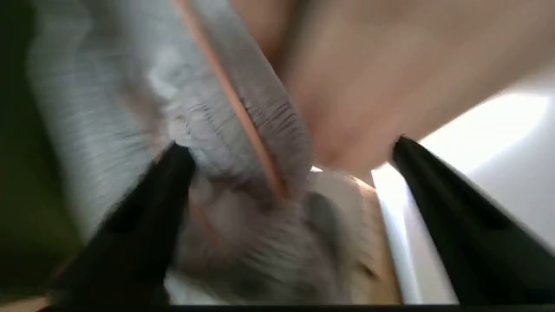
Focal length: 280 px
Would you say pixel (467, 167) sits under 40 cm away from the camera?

no

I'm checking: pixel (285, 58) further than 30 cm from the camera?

yes

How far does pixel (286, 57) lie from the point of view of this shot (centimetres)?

59 cm

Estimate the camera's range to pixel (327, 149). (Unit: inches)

43 in

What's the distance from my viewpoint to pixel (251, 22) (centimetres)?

50 cm

